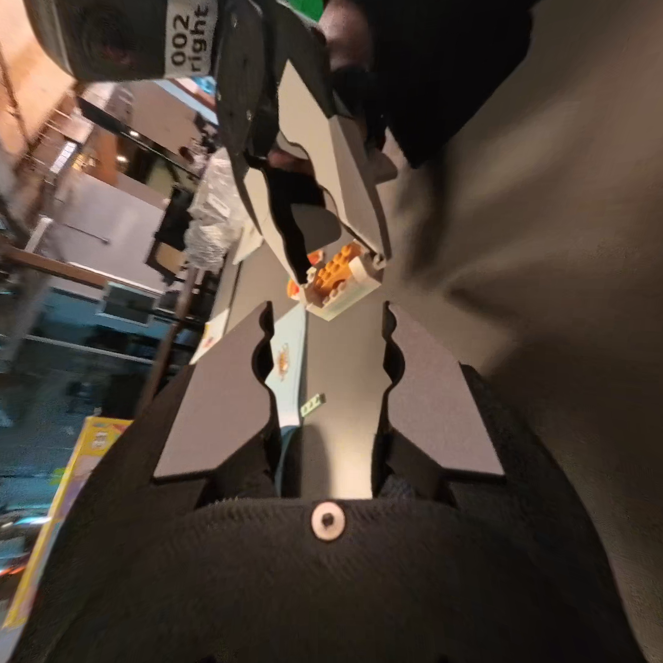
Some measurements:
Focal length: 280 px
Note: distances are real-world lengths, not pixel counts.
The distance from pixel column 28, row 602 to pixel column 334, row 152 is 475 mm.
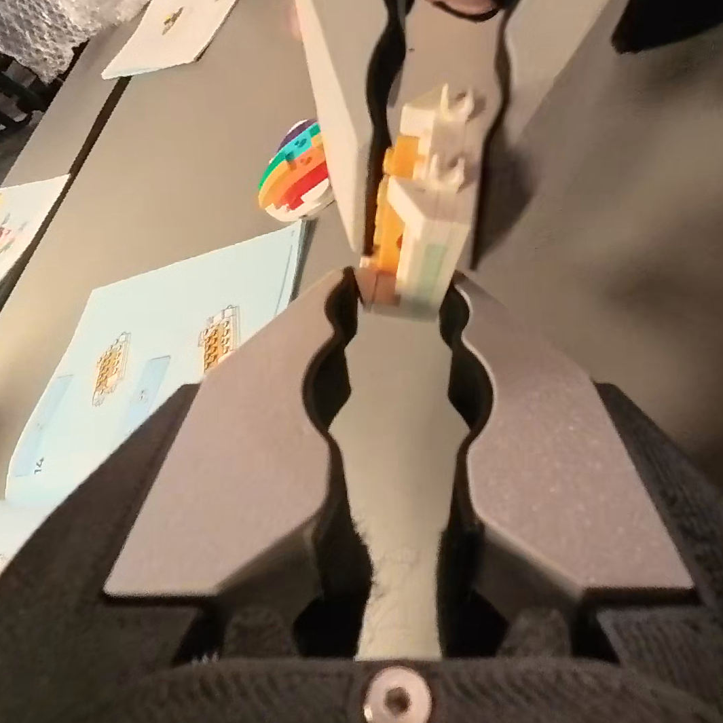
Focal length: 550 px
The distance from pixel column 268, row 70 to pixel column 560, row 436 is 338 mm.
